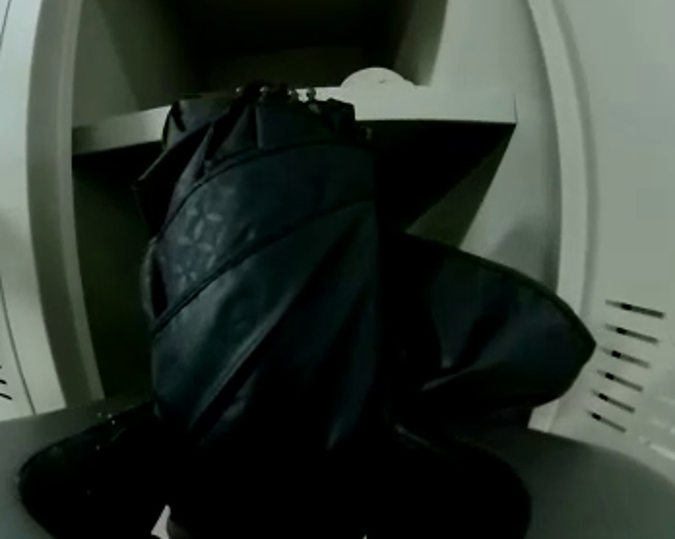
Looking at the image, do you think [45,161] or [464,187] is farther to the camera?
[464,187]

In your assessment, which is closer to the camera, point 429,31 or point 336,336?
point 336,336

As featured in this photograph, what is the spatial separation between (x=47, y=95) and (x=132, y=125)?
0.167ft

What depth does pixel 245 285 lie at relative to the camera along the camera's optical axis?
0.078 metres

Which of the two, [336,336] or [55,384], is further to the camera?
[55,384]

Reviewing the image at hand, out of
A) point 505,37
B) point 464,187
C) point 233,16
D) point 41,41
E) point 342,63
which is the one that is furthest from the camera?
point 342,63

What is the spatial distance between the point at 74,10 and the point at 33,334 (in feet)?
0.608

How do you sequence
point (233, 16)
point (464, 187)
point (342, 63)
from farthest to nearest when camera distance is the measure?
1. point (342, 63)
2. point (233, 16)
3. point (464, 187)

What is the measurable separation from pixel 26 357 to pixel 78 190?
11.6 cm

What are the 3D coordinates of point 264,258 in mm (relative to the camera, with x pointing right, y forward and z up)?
(-20, 79, 3)

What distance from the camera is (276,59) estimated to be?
1.453 ft

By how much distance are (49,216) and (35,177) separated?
21 mm

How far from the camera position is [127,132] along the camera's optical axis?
0.425ft

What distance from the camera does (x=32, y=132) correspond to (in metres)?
0.081

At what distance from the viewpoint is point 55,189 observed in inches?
3.91

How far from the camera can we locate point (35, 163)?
0.086 metres

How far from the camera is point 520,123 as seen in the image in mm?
161

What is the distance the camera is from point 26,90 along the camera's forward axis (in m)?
0.073

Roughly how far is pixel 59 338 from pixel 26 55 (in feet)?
0.493

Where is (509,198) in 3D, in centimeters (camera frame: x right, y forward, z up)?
(11.3, 18.3, 4.4)

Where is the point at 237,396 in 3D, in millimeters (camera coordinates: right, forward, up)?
(-27, 76, -36)

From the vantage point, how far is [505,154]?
179mm

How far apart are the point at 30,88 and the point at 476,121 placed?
0.242m
